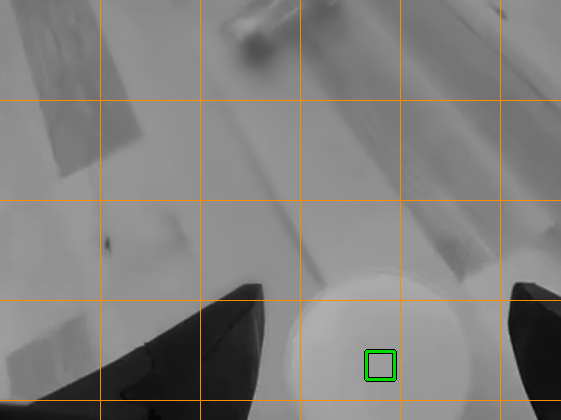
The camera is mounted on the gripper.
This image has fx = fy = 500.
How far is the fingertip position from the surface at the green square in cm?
1.9cm.
